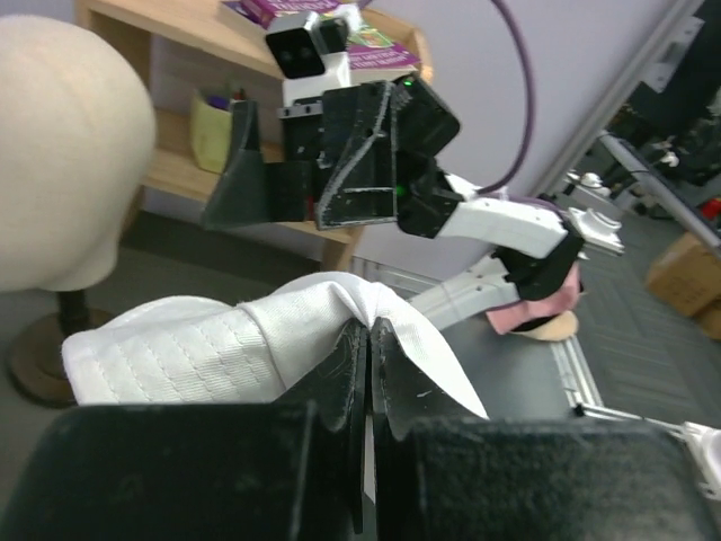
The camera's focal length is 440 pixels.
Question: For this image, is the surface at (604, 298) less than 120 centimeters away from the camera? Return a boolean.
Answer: False

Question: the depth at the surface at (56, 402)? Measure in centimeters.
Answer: 56.1 centimeters

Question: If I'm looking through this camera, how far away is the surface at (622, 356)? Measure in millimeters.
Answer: 2304 millimeters

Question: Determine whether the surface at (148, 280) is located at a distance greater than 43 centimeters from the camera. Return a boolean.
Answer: True

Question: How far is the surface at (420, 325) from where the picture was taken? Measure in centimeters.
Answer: 17.0 centimeters

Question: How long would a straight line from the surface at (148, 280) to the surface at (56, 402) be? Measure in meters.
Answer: 0.249 meters

